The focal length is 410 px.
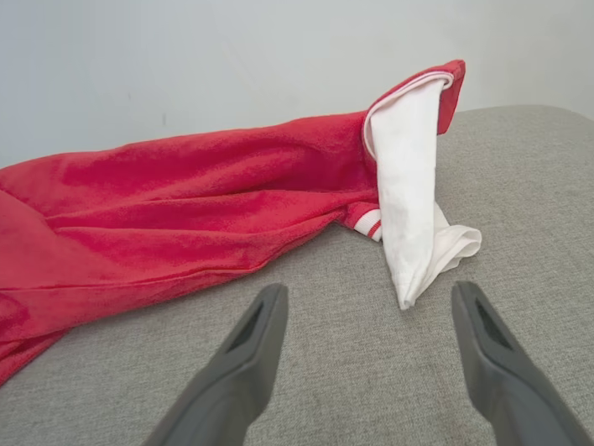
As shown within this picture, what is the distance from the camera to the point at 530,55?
23.67 inches

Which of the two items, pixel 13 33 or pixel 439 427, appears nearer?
pixel 439 427

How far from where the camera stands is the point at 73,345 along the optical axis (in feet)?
0.78

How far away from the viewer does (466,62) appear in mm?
610

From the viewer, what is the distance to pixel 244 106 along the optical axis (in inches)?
25.65

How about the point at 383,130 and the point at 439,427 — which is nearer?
the point at 439,427

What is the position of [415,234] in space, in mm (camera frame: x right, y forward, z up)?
(58, 199, -5)

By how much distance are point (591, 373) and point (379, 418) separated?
9.7cm

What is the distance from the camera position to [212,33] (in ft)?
2.00

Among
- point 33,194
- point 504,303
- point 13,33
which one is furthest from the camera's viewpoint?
point 13,33

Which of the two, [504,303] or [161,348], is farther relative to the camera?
[161,348]

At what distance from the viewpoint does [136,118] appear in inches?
26.11

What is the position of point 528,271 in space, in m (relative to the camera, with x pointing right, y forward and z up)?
(0.128, 0.210, -0.025)

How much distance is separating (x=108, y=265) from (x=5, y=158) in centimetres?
54.2

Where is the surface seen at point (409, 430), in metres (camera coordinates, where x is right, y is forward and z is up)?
(0.045, 0.156, -0.085)

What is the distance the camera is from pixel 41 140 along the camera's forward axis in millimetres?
680

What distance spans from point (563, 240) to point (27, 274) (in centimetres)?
29.6

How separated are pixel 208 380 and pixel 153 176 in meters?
0.22

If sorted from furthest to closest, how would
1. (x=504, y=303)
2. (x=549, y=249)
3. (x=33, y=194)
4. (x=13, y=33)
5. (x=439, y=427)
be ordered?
(x=13, y=33) → (x=33, y=194) → (x=549, y=249) → (x=504, y=303) → (x=439, y=427)

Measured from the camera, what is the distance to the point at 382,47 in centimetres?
60.7

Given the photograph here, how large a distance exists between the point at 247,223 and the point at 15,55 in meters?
0.53

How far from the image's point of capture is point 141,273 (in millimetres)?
249

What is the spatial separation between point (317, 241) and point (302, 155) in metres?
0.05
